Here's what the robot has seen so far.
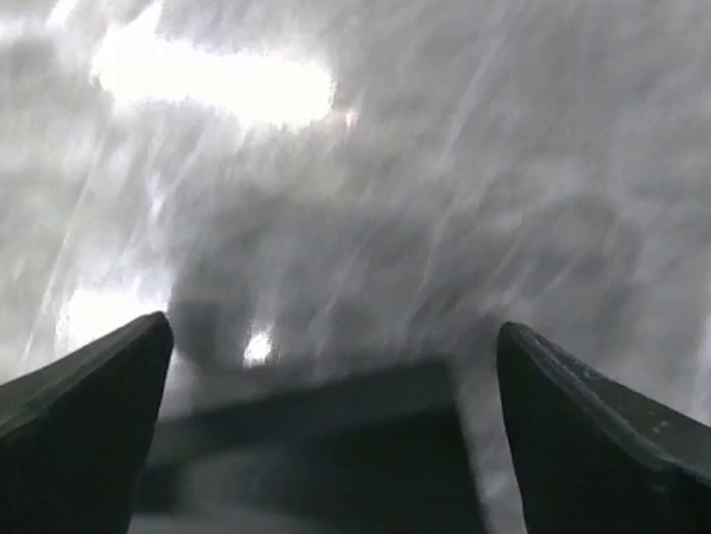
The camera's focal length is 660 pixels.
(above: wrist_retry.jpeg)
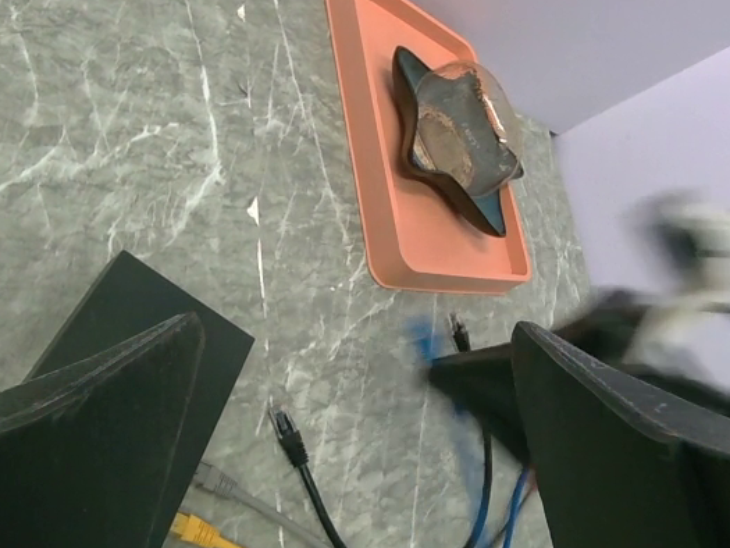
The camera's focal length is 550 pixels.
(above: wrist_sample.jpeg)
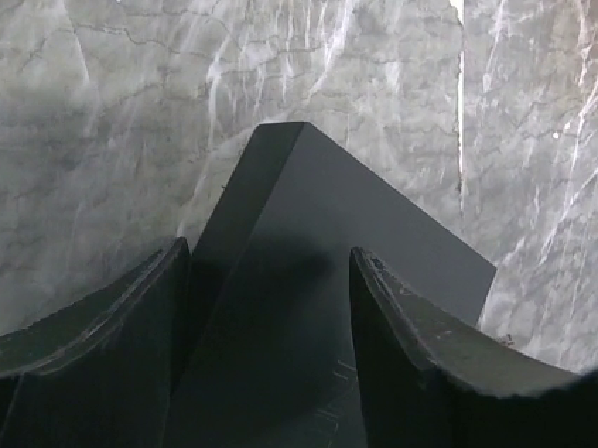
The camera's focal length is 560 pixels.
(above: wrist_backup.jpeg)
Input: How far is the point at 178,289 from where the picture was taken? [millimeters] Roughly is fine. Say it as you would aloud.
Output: one hundred thirty-six millimetres
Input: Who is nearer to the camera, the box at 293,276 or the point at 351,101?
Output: the box at 293,276
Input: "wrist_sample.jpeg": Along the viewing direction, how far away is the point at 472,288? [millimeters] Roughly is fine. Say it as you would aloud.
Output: five hundred seventy-seven millimetres
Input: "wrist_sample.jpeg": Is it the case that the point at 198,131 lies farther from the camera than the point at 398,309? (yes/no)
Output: no
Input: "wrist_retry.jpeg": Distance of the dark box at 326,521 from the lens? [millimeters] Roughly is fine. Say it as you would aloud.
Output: one hundred thirty-nine millimetres
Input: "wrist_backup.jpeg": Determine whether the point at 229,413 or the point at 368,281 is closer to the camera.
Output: the point at 368,281
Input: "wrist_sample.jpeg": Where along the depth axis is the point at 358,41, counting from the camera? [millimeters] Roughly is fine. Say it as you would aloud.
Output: five hundred thirty-nine millimetres
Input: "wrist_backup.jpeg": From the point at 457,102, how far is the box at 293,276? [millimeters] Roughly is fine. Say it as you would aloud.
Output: one hundred twelve millimetres
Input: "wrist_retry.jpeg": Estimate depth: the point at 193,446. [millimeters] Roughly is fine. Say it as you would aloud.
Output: one hundred forty millimetres
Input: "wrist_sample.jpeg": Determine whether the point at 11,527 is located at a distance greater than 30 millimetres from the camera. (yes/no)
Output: yes
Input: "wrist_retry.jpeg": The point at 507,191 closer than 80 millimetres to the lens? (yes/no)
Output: no
